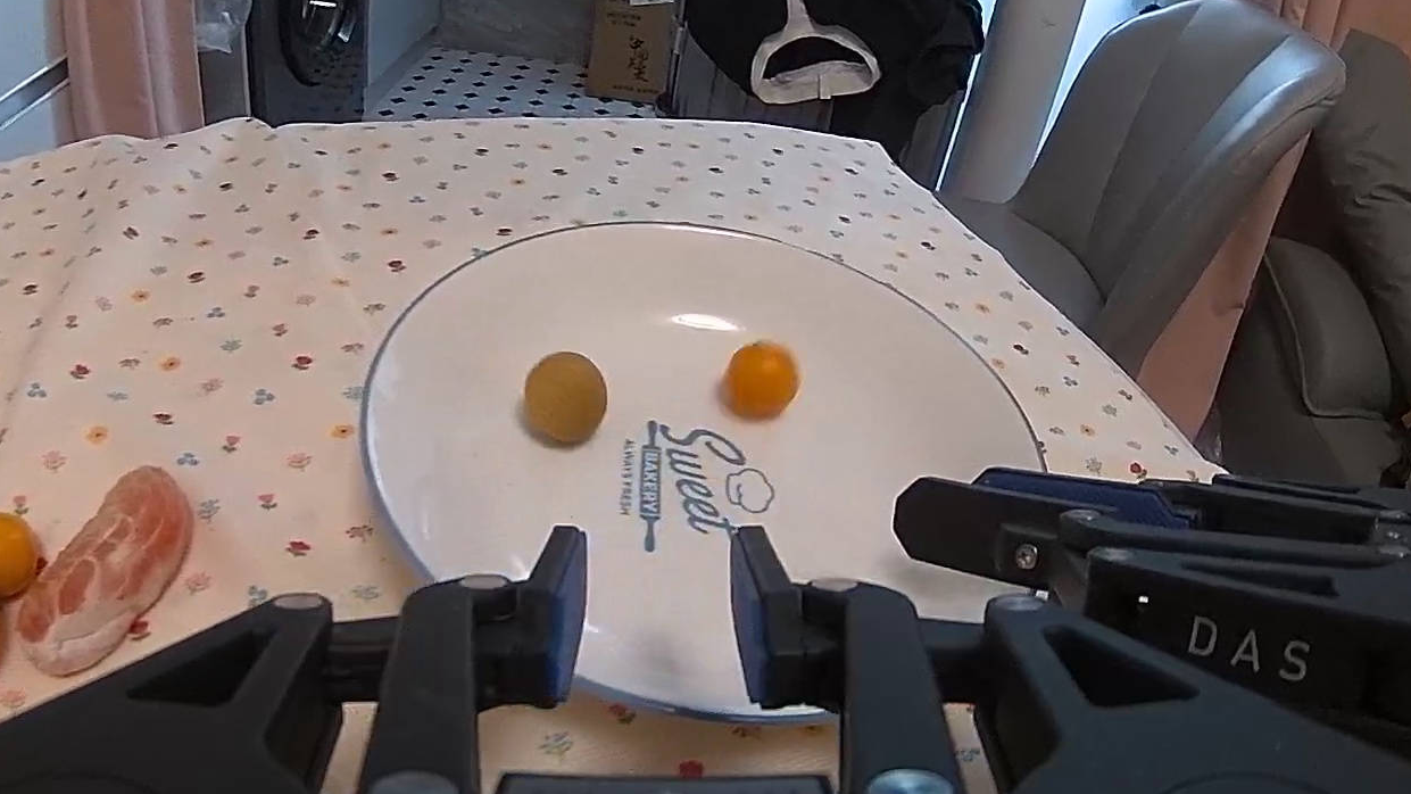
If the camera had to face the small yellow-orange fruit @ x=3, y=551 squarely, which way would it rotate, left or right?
left

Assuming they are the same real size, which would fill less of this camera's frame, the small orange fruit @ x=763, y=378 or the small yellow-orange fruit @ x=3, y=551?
the small orange fruit

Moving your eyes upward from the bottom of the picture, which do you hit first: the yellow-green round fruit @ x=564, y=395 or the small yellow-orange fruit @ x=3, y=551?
the small yellow-orange fruit

